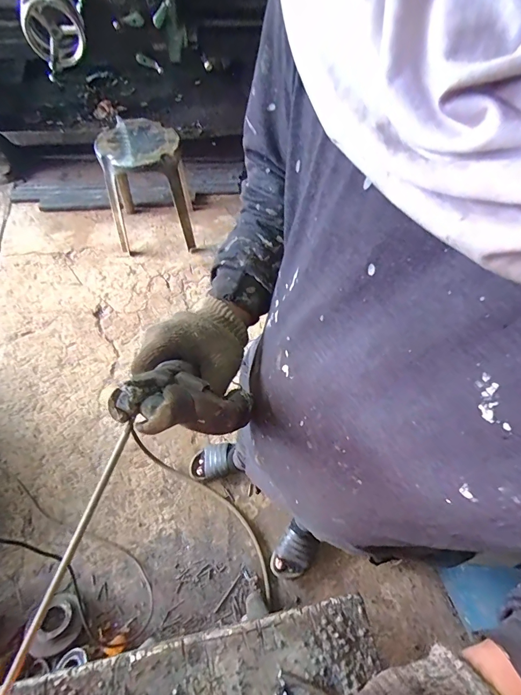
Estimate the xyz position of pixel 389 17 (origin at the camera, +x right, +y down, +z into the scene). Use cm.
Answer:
(5.0, -12.9, 14.2)

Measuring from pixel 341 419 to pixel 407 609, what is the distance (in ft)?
3.655

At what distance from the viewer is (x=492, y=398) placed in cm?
17.3

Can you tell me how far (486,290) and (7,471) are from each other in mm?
1444

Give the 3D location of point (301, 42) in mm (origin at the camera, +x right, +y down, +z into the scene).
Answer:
(22, -163, 195)

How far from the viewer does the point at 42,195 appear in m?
1.793

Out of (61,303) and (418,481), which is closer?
(418,481)

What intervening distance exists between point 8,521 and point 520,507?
1.347 m

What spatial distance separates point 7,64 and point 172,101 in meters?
0.800

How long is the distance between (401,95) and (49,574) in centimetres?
133.7

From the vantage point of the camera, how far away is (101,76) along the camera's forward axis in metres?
2.052

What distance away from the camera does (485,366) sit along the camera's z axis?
17.3 cm

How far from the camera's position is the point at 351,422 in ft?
0.784

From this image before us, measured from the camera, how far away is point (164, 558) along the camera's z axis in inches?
42.17

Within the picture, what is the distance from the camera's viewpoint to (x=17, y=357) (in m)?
1.377

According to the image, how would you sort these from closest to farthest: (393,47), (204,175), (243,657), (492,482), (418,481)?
(393,47) → (492,482) → (418,481) → (243,657) → (204,175)

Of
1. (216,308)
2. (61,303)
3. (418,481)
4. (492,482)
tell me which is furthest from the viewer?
(61,303)

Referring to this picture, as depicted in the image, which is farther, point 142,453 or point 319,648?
point 142,453

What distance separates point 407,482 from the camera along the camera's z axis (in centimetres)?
22.5

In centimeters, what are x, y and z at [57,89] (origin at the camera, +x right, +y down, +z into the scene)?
(-101.5, -128.6, 182.0)

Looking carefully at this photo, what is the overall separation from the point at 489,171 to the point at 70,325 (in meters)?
1.558

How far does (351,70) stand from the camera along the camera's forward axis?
0.570 feet

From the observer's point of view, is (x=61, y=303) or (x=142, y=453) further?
(x=61, y=303)
